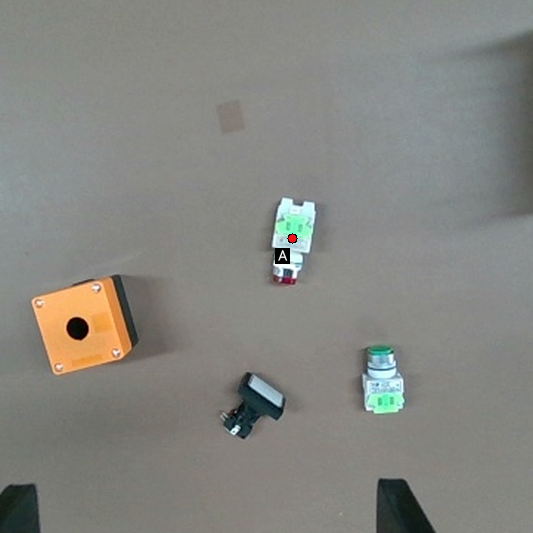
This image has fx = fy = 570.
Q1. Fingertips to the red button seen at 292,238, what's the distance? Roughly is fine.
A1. 40 cm

